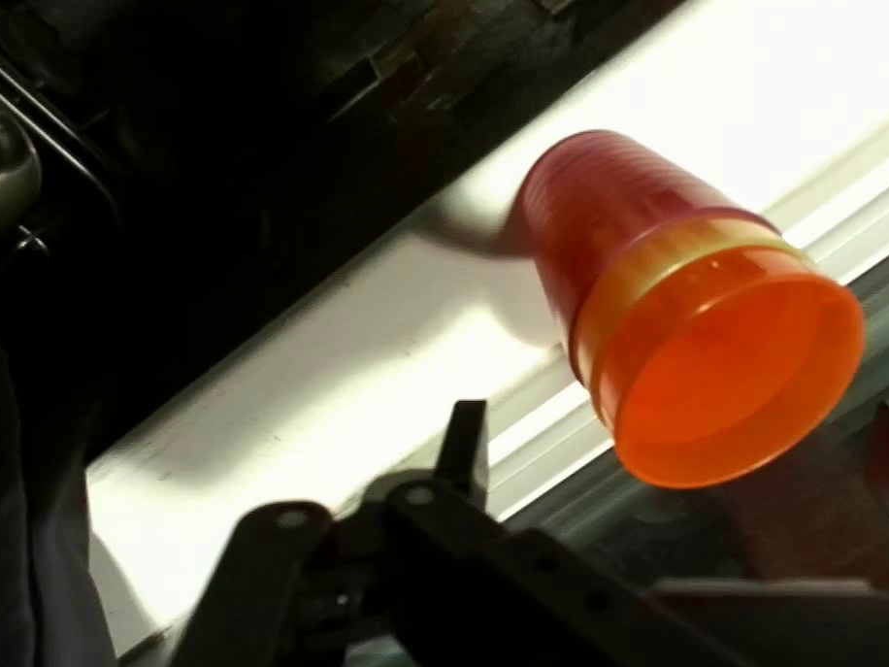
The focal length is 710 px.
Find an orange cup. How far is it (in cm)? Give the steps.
Position in the image: (715, 333)
Edge pixels: (591, 396), (746, 212)
Size in pixels = √((746 - 591)² + (396 - 212)²) = 241 px
Actual size ≈ 6.4 cm
Depth = focal length × actual size / size in pixels = 710 × 6.4 / 241 = 18.9 cm
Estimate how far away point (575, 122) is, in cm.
26.6
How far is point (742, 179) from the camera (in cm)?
30.1
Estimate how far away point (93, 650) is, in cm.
27.2
